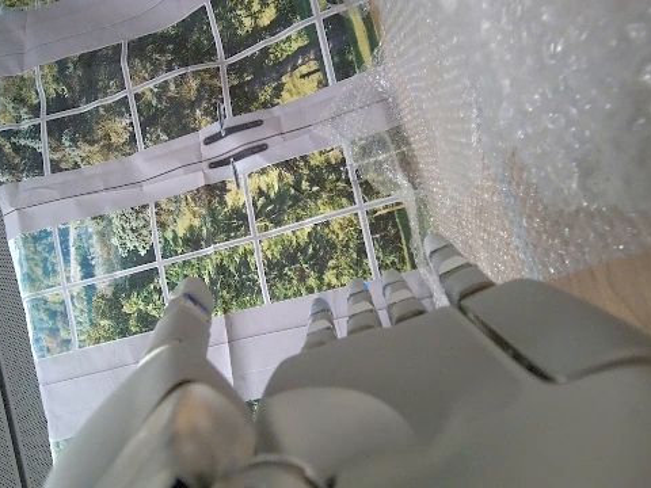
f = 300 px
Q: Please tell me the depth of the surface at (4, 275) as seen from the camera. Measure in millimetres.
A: 1105 mm
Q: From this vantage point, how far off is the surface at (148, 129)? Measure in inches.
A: 23.0 in
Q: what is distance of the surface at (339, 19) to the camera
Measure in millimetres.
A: 548 mm
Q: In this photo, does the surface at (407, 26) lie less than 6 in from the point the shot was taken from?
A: No
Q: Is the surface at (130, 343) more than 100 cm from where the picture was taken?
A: No
